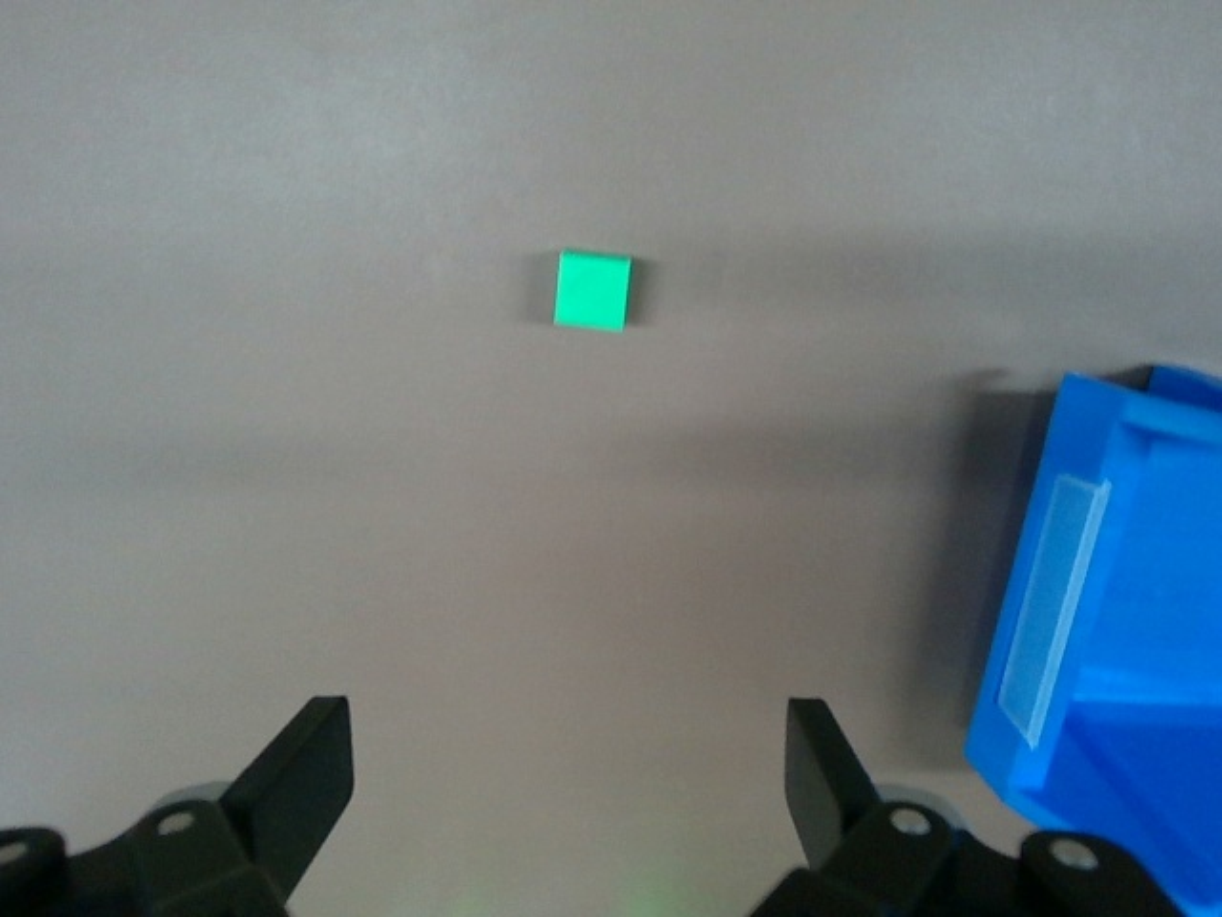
- Can you estimate how wide the green cube at <592, 281> actually is, in m?
= 0.034
- how far away is the blue bin at <1096, 725> from the camera in this shot
Give it in m.
= 0.465
